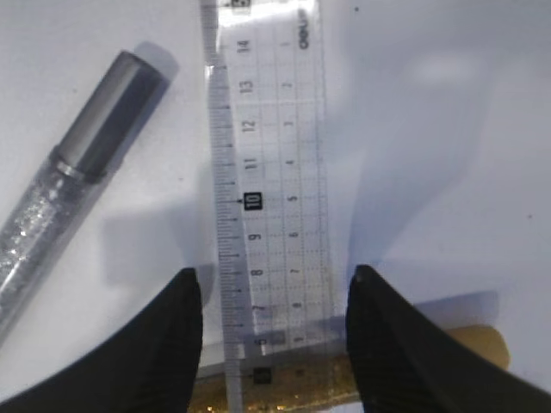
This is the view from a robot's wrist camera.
the gold glitter glue located at column 344, row 378 L/R	right
